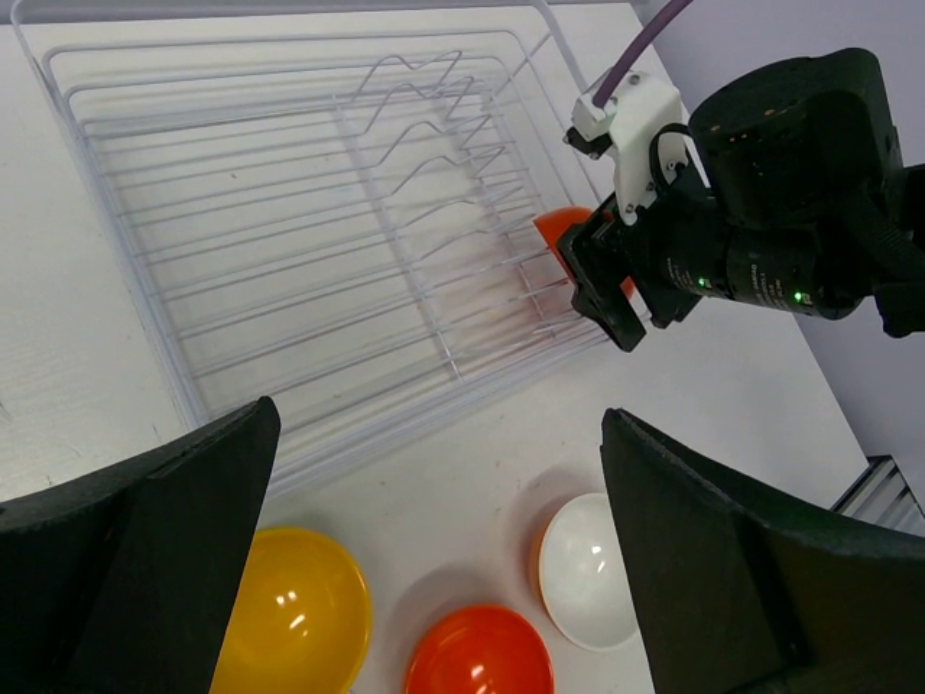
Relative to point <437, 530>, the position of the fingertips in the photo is higher.
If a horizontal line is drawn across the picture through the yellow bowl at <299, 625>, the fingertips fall above it.
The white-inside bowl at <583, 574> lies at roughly 49.2 cm from the camera.
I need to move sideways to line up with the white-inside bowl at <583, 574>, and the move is 11.2 cm right.
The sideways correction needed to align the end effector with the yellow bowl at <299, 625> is 9.8 cm left.
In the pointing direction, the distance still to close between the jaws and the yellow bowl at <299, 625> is 1.1 cm.
